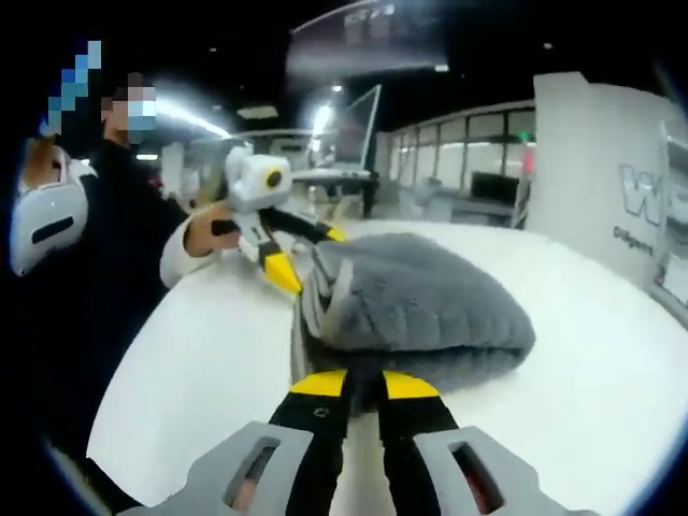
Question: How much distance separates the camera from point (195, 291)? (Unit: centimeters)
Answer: around 22.2 cm

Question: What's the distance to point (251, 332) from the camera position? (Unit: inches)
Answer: around 7.0 in

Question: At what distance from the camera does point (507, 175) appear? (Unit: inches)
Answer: around 112.7 in

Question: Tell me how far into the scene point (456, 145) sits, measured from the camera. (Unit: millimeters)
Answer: around 3849 mm

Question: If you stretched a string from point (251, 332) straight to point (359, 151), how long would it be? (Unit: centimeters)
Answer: around 50.8 cm

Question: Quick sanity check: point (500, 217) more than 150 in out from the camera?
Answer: no

